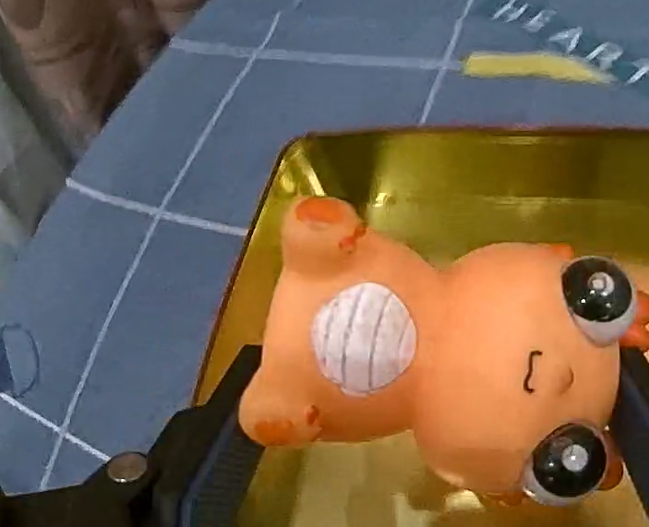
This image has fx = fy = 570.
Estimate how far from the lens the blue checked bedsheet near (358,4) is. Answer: ~352 millimetres
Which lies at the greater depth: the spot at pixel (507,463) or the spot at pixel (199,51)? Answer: the spot at pixel (199,51)
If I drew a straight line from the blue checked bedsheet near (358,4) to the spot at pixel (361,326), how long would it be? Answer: ~319 millimetres
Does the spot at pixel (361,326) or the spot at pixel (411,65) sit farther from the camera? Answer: the spot at pixel (411,65)
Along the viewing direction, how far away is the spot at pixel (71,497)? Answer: ~77 millimetres
